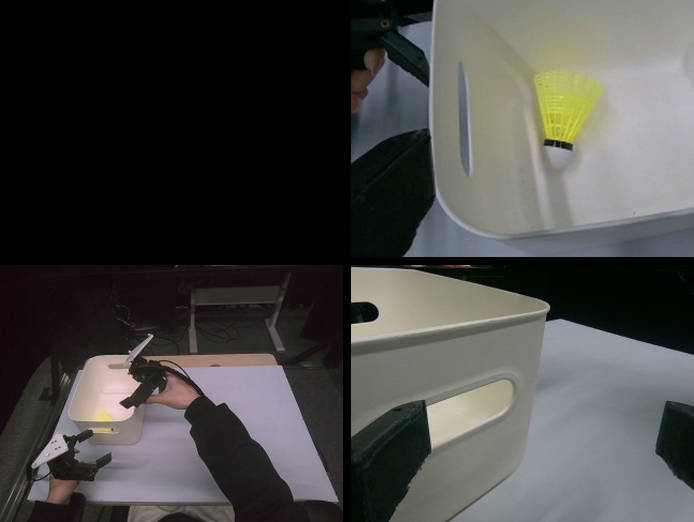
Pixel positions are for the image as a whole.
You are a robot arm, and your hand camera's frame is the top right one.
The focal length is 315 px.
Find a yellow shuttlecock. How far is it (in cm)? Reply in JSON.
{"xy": [565, 113], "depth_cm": 27.2}
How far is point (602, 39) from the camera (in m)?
0.295
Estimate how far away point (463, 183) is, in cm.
17.3
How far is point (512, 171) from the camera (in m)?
0.285
